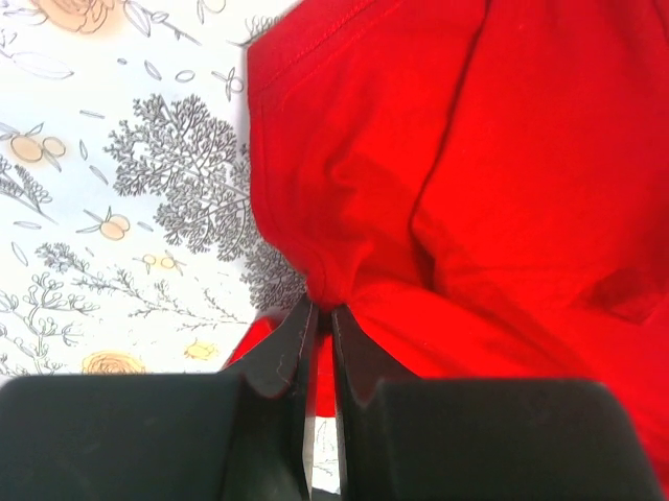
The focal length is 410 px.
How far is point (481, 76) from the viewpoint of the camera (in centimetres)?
17.7

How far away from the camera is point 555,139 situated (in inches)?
7.74

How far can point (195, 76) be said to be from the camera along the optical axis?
162 mm

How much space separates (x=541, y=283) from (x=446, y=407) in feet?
0.774

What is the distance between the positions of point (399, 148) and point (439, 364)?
13.1 centimetres

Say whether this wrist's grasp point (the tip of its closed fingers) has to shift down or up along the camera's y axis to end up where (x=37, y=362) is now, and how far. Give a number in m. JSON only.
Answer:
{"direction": "down", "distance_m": 0.046}

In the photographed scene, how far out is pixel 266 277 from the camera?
0.223 m

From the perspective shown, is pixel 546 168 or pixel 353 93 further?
pixel 546 168

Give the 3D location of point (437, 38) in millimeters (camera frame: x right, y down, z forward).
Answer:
(46, -89, 167)

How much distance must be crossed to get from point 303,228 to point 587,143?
14.6 cm

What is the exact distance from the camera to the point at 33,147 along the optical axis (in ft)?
0.557

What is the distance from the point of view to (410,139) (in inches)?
7.33

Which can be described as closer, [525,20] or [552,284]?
[525,20]

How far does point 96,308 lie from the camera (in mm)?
222

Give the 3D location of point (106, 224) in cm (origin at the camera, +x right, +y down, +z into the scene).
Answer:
(-10.5, -1.4, 19.4)

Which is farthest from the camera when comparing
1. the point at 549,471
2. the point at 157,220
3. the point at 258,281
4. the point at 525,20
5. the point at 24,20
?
the point at 258,281

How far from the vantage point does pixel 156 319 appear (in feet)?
0.760

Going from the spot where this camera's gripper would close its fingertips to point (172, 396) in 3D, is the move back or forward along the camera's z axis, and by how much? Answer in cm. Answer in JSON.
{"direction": "back", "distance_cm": 11.7}

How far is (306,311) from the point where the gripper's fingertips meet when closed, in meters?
0.025

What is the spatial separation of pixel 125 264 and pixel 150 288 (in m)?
0.018

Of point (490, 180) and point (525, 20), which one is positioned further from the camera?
point (490, 180)

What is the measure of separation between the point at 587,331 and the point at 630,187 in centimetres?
9.1

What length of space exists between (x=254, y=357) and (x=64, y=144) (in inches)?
5.67

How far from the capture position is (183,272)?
0.705 feet

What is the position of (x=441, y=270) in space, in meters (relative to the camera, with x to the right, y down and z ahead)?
(0.062, 0.009, 0.220)

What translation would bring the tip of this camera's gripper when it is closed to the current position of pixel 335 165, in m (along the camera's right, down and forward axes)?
(0.005, -0.057, 0.033)

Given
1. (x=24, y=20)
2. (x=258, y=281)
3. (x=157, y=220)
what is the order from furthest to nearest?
(x=258, y=281) > (x=157, y=220) > (x=24, y=20)
